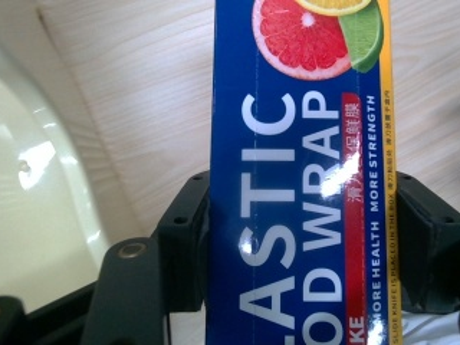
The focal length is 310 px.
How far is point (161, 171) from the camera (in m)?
0.32
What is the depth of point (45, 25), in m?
0.28
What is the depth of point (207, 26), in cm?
31.7
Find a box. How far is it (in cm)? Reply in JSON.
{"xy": [304, 288], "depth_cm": 8.2}
